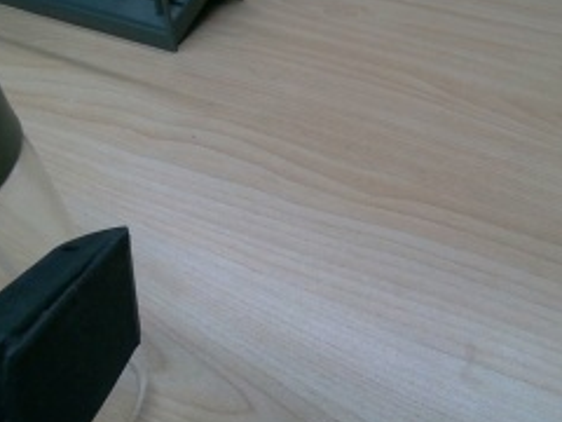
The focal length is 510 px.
| the surface at (410, 179) or the surface at (307, 118) farther away | the surface at (307, 118) |
| direct distance the surface at (235, 334)–the surface at (410, 179) | 0.121 m |
| distance the surface at (307, 118) to the surface at (284, 380) | 0.162 m |
